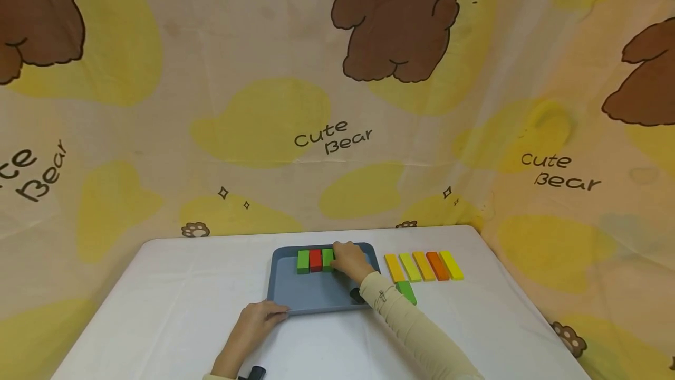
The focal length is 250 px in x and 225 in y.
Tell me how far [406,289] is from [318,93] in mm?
534

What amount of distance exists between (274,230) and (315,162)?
0.942 feet

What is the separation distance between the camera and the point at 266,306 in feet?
1.623

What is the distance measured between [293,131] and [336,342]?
51.0 cm

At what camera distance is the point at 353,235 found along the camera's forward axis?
80.0 cm

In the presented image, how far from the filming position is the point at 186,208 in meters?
0.663

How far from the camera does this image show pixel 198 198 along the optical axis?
64.5 centimetres

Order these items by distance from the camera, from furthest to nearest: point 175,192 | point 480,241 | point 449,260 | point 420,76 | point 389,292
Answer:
point 480,241 → point 449,260 → point 175,192 → point 420,76 → point 389,292

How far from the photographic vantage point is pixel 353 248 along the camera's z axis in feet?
1.939

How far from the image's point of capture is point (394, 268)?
0.669 m

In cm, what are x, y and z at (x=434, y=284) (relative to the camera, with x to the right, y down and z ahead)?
(23.8, 27.1, 63.8)

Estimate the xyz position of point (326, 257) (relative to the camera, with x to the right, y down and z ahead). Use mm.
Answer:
(-40, 202, 665)

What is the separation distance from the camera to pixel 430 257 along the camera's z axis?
0.704 m

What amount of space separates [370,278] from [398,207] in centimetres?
31.5

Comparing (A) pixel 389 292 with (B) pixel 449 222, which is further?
(B) pixel 449 222

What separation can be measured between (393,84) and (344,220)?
43.4 centimetres

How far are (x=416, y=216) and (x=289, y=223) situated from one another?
0.396 metres

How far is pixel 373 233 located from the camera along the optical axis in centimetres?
80.4

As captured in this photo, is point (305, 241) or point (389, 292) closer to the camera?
point (389, 292)

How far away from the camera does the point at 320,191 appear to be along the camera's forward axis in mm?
678

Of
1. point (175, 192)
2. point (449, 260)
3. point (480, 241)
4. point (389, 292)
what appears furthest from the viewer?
point (480, 241)

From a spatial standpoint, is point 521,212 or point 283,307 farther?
point 521,212

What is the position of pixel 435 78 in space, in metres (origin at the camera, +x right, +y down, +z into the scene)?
(0.198, -0.259, 0.525)
